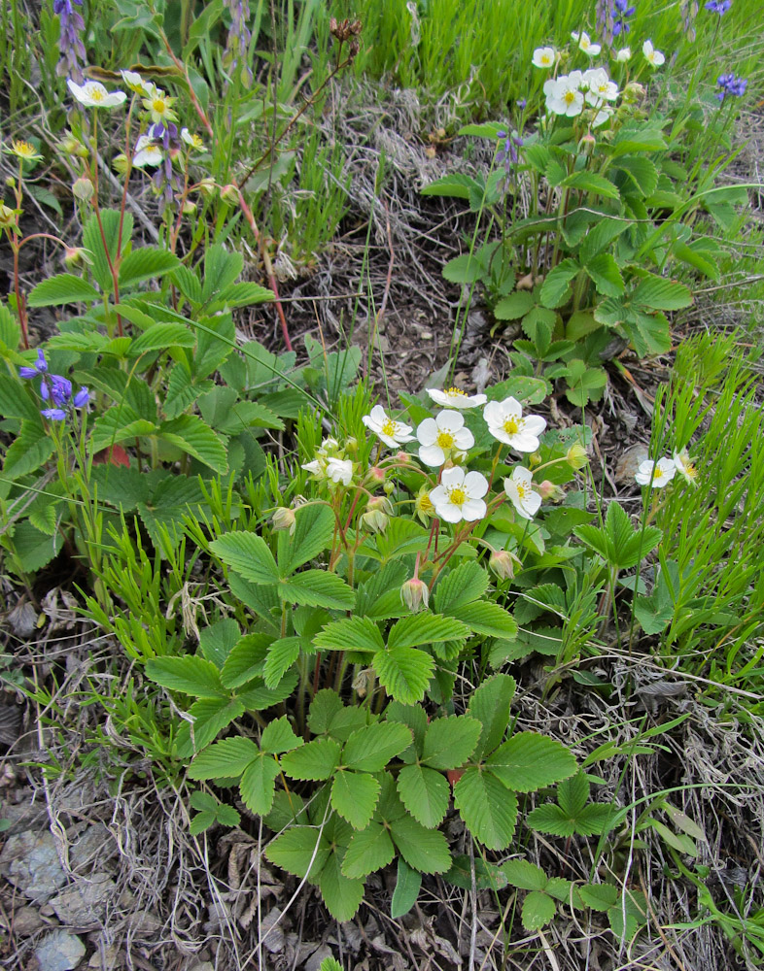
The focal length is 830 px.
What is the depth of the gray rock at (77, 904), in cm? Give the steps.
Edges: (59, 919), (113, 882)
Real size ≈ 2.5 cm
Size in pixels = √((113 − 59)² + (919 − 882)²) = 65 px
Depth = focal length × real size / size in pixels = 830 × 2.5 / 65 = 31.9 cm
